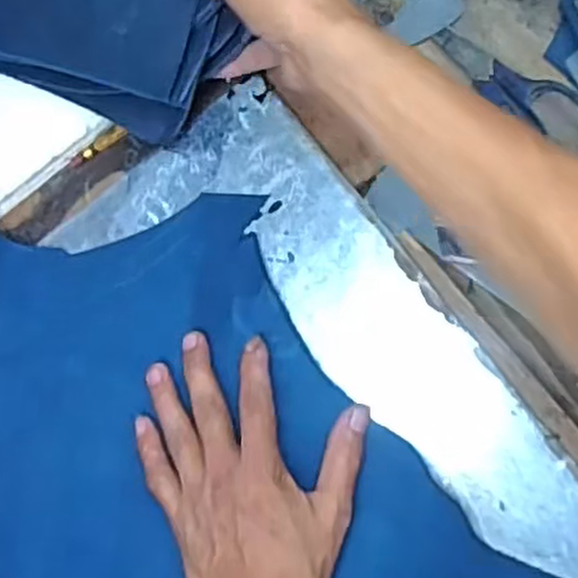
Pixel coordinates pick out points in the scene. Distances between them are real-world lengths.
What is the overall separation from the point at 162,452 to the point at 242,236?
5.44 inches

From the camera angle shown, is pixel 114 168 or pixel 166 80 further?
pixel 114 168

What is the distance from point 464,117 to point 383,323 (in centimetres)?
16.3

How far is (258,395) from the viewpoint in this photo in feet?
1.504

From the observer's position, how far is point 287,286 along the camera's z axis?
1.583 ft

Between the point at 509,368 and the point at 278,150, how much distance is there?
197 mm

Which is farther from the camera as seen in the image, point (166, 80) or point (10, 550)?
point (10, 550)

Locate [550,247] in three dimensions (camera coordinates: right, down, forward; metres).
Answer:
(0.112, -0.018, 0.318)

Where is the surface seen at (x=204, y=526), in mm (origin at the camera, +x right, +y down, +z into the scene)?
(-46, 130, 450)

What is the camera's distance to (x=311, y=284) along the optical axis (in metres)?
0.480

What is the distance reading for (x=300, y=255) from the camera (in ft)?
1.585

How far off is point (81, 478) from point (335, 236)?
0.219 m

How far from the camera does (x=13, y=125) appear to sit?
51.5 centimetres

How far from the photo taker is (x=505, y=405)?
0.448 metres

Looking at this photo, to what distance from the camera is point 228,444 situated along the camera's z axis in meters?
0.456

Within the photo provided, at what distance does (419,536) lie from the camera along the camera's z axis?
449mm

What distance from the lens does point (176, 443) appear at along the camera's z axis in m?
0.471

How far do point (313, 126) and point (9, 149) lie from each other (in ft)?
0.682

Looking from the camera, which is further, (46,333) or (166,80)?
(46,333)

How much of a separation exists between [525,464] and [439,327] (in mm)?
90

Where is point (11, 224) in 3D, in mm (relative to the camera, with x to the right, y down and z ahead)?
(-188, -45, 521)
